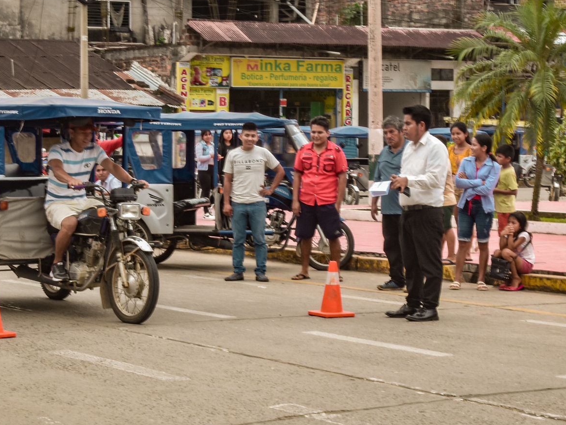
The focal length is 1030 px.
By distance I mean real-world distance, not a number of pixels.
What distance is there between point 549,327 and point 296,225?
4040 millimetres

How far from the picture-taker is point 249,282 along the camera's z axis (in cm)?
1299

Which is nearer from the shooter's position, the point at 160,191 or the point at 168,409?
the point at 168,409

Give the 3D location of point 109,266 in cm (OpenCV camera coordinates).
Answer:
(-159, 49, 941)

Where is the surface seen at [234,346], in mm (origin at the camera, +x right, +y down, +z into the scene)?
(-388, 1076, 8258)

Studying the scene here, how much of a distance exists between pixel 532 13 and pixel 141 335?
14.9 meters

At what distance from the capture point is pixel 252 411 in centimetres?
610

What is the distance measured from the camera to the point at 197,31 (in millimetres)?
35280

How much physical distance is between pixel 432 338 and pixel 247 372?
7.30ft

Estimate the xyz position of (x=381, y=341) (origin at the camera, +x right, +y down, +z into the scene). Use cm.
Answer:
(83, 108, 863)

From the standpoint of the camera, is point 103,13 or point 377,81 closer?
point 377,81

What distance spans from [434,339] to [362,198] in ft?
77.5

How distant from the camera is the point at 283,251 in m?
16.1

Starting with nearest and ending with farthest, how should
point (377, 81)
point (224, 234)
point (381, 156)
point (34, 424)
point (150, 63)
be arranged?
1. point (34, 424)
2. point (381, 156)
3. point (224, 234)
4. point (377, 81)
5. point (150, 63)

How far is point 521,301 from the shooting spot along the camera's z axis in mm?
11665

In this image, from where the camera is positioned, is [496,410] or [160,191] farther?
[160,191]

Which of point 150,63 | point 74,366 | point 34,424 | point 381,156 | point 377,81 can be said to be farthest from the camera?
point 150,63

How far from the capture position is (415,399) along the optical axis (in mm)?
6481

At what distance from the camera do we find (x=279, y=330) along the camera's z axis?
9094 mm

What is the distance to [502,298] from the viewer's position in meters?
11.9

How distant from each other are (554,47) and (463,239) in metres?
10.4

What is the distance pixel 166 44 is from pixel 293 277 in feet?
79.1

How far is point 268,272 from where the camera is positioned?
14333 mm
